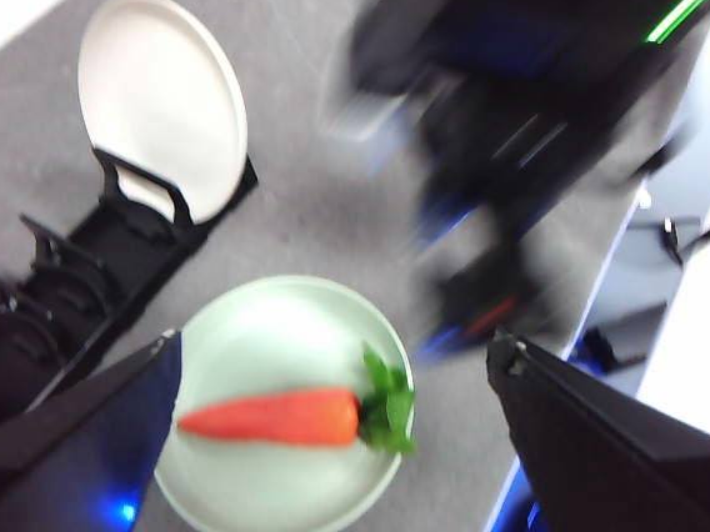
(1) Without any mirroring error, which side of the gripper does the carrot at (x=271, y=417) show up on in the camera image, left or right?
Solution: left
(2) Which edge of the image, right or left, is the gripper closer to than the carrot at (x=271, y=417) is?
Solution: right
